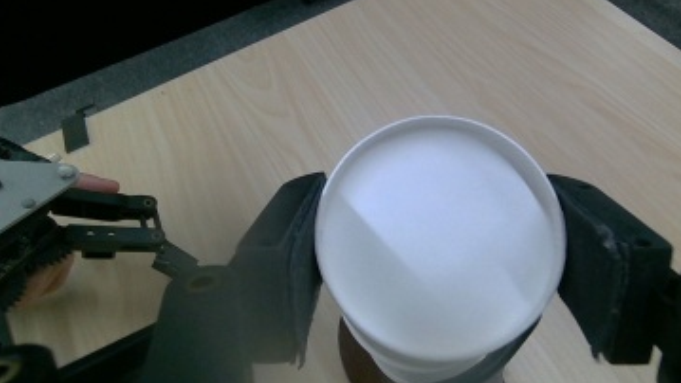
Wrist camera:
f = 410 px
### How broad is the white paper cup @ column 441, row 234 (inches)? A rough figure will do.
2

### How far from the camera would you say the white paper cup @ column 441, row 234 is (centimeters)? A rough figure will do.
9

